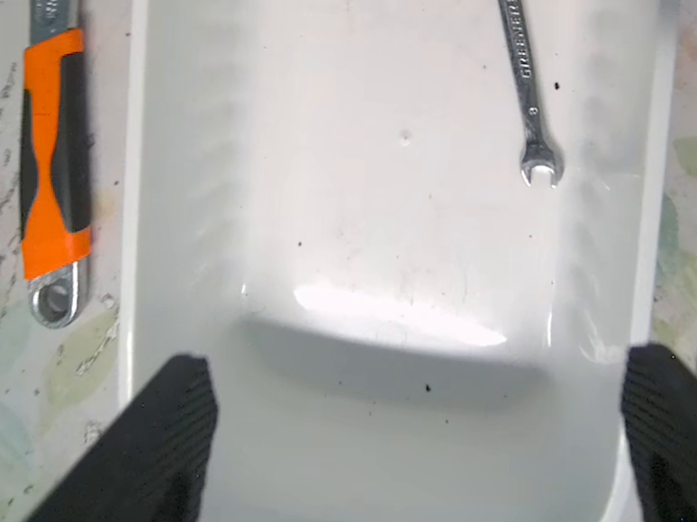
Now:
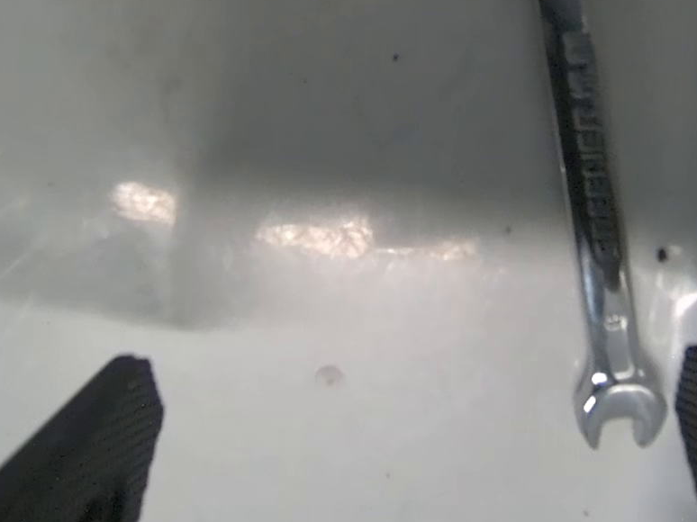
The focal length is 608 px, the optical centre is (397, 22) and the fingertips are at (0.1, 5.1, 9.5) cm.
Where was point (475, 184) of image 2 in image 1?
[471, 44]
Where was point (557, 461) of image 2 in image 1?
[512, 194]
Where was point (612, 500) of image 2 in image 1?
[543, 225]
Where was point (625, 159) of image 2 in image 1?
[535, 36]
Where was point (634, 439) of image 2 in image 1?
[549, 180]
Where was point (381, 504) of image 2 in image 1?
[427, 212]
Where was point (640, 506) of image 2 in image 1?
[557, 230]
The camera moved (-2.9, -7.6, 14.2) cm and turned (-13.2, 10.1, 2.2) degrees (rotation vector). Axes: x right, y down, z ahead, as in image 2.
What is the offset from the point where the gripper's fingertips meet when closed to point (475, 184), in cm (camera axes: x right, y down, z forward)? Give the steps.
In image 1: (471, 44)
Lens distortion: small
With the camera's turn undone = (471, 44) rotated by (13.2, -10.1, -2.2) degrees = (361, -98)
Shift in y = -98 - 184 = -282 px
Pixels from centre = -98 - 22 = -120 px
Depth = (focal length * move down - pixels from centre * move ahead) / shift = (608 * (-7.6) - (-120) * 14.2) / (-282) = (-4620.8 - (-1704)) / (-282) = -2916.8 / (-282) = 10.3 cm
Right of the camera ≈ 1.3 cm
Down from the camera ≈ 2.6 cm
Offset = (right, down, depth) - fingertips = (1.3, 2.6, 10.3) - (0.1, 5.1, 9.5) = (1.2, -2.5, 0.8) cm
If I closed now, would that point be between the fingertips? no
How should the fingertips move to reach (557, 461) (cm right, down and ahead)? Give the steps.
In image 1: (512, 194)
Lens distortion: small
With the camera's turn undone = (512, 194) rotated by (13.2, -10.1, -2.2) degrees = (404, 45)
Shift in y = 45 - 461 = -416 px
Pixels from centre = 45 - 22 = 23 px
Depth = (focal length * move down - pixels from centre * move ahead) / shift = (608 * (-7.6) - 23 * 14.2) / (-416) = (-4620.8 - 326.6) / (-416) = -4947.4 / (-416) = 11.9 cm
Right of the camera ≈ 3.1 cm
Down from the camera ≈ 8.0 cm
Offset = (right, down, depth) - fingertips = (3.1, 8.0, 11.9) - (0.1, 5.1, 9.5) = (3.0, 2.9, 2.4) cm
If I closed now, would that point be between the fingertips? no
